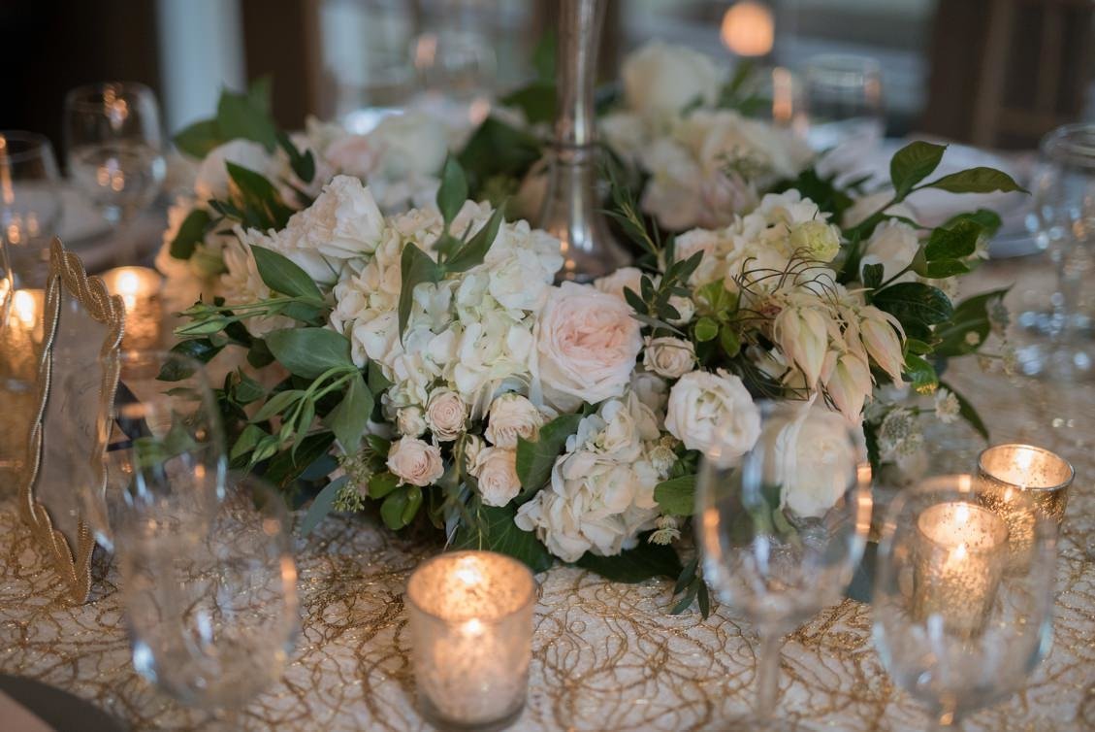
Looking at this photo, what's the depth of pixel column 1093, row 299?
A. 1.211 m B. 1.926 m
A
Estimate the true distance between the gold scalloped frame at column 109, row 353 and the wine glass at column 211, row 597.
A. 0.069 m B. 0.135 m
B
How far is the green leaf at column 635, row 563 from me, looking through this camera?
A. 1.957 m B. 4.126 m C. 0.928 m D. 8.702 m
C
Could you estimate how far the tealight candle at column 958, row 564 is from the camera?
A. 0.415 m B. 0.212 m C. 0.809 m D. 0.109 m
C
